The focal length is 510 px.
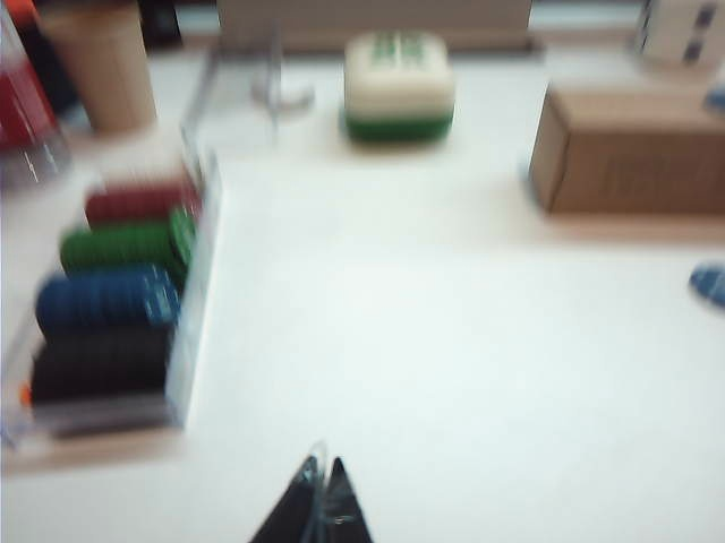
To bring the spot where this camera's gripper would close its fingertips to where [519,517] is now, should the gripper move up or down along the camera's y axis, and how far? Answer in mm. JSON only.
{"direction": "down", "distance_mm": 54}

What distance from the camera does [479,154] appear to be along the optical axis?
1.331ft

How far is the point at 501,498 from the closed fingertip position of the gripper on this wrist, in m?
0.13

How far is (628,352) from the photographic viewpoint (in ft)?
0.83

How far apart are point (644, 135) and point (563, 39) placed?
37.4cm

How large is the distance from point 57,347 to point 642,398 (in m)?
0.25

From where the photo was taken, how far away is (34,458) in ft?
0.71

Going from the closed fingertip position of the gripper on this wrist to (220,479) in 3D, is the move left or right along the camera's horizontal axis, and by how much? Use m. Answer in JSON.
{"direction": "left", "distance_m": 0.052}

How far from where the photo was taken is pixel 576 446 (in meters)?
0.22

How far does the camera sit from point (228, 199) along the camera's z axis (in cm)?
36.4

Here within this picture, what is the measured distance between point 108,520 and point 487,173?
1.030 feet

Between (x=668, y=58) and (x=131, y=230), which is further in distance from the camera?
(x=668, y=58)

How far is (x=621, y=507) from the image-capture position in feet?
0.65

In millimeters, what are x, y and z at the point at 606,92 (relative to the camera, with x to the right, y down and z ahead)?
(150, -116, 332)

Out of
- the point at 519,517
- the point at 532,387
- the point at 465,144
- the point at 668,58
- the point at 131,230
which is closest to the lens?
the point at 519,517

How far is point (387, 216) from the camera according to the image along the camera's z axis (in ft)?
1.13

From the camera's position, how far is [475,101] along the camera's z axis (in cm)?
48.2

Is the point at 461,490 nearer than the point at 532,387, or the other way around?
the point at 461,490

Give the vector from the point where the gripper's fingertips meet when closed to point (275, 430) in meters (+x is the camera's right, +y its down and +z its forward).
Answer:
(-0.033, 0.031, 0.129)

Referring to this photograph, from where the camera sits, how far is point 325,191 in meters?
0.37

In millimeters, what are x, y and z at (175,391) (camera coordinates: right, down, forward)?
(-83, 50, 217)

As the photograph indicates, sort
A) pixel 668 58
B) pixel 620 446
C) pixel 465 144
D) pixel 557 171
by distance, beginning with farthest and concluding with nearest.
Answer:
pixel 668 58 → pixel 465 144 → pixel 557 171 → pixel 620 446

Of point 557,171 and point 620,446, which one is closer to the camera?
point 620,446

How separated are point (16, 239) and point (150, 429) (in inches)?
7.77

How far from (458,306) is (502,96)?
288 mm

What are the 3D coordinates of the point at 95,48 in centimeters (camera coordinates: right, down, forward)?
(-20.8, -16.9, 38.8)

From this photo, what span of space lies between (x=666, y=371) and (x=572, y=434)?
63mm
